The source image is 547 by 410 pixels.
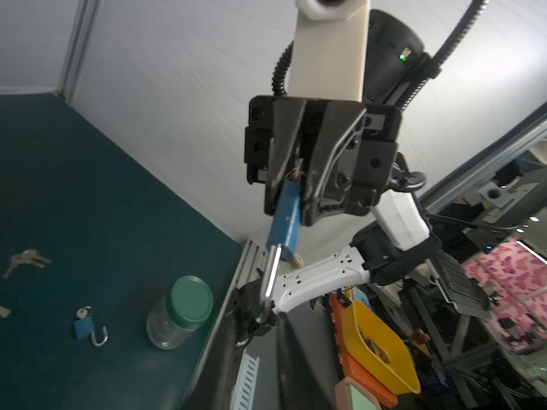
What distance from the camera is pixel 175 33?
0.573 meters

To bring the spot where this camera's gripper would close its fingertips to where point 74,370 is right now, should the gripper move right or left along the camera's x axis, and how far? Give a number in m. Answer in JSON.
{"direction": "left", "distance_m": 0.280}

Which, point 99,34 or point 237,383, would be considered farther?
point 99,34

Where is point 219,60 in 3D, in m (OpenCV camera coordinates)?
(-0.144, -0.357, 0.587)

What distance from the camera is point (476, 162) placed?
614mm

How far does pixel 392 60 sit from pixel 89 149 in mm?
708

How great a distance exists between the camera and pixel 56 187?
1.497ft

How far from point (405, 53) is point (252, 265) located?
2.091 feet

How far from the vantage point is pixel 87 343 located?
1.130 feet

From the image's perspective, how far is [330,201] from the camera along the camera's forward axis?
0.142 metres

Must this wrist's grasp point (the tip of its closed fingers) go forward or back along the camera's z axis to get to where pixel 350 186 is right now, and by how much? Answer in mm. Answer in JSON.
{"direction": "forward", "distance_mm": 55}

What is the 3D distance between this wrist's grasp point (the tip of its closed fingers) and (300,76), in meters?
0.138

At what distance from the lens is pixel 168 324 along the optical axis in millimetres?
392

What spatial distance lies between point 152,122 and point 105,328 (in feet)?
1.767

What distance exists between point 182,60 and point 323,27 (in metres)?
0.612

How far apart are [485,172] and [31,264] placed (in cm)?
97.0

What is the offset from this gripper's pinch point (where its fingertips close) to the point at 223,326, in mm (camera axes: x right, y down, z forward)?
(-11, -3, -6)

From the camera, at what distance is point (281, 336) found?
0.285 feet

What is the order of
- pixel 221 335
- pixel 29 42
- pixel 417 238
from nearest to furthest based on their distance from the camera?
pixel 221 335
pixel 417 238
pixel 29 42

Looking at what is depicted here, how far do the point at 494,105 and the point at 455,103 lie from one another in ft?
0.265

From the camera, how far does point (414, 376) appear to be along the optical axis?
27.60 inches

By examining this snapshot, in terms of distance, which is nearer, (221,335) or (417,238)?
(221,335)

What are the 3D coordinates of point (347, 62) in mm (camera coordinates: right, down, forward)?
(42, -78, 135)

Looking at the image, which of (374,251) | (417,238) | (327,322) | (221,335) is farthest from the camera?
(327,322)

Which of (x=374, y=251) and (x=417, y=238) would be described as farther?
(x=374, y=251)

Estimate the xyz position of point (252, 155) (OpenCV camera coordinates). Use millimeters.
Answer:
(-17, -35, 173)

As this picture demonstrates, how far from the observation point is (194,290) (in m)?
0.402
